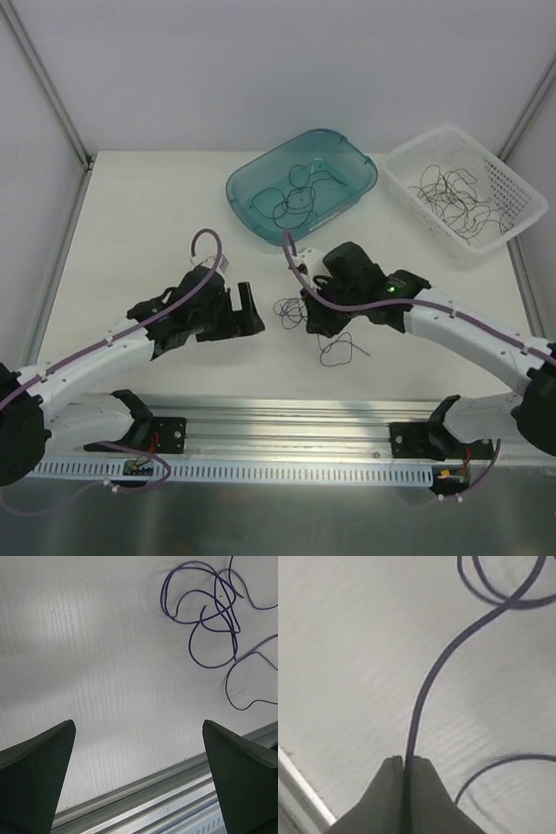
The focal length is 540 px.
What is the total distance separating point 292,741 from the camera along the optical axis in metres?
0.28

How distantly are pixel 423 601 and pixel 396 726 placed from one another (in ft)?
0.20

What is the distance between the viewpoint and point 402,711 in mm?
264

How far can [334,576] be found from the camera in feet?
0.85

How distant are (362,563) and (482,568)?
0.186 ft

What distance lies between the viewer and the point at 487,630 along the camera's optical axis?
0.25m

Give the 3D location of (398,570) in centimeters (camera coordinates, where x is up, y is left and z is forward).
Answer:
(5.7, 0.9, 25.1)

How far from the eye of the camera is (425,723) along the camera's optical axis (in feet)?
0.86

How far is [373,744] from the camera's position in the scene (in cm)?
27.1

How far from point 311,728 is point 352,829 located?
0.616ft

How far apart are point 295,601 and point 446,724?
0.314 feet

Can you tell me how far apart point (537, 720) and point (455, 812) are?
14.9 centimetres

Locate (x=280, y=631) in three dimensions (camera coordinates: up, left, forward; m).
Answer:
(0.032, 0.069, 0.272)

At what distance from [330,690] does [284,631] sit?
0.122 ft

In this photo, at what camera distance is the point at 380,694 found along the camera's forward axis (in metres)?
0.27

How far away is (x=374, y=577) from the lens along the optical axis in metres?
0.26

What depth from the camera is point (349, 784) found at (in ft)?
0.92

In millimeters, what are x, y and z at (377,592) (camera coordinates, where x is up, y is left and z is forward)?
(48, 19, 256)
